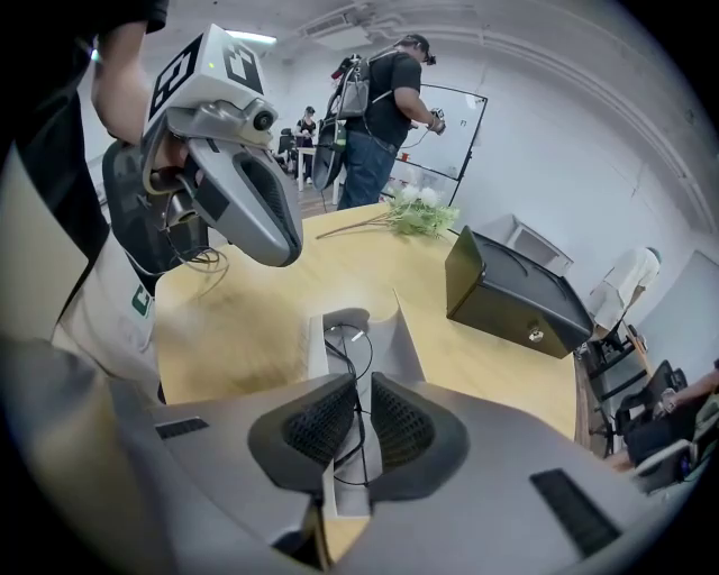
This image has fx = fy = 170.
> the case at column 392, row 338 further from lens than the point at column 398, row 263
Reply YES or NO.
NO.
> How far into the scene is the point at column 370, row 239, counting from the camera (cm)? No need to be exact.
Close to 32 cm.
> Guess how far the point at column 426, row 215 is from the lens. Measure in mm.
Depth: 342 mm.
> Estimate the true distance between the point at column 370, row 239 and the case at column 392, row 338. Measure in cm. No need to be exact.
The distance is about 21 cm.
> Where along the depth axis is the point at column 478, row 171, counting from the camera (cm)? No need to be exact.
It's roughly 177 cm from the lens.
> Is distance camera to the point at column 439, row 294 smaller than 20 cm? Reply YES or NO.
NO.
